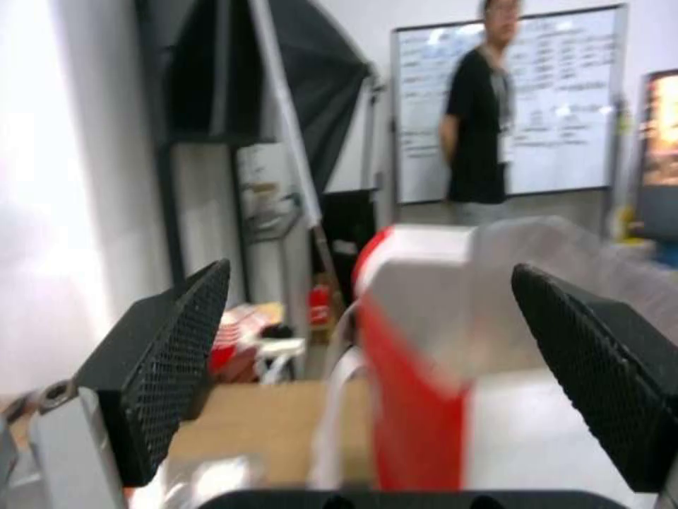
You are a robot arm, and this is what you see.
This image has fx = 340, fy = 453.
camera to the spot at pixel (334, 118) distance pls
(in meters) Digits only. 1.228
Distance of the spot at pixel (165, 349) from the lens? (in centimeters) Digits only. 8.2
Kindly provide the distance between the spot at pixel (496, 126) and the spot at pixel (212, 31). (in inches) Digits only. 54.9
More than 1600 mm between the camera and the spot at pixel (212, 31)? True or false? false
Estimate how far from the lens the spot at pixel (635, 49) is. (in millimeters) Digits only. 2179
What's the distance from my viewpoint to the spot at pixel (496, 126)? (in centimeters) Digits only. 171.6
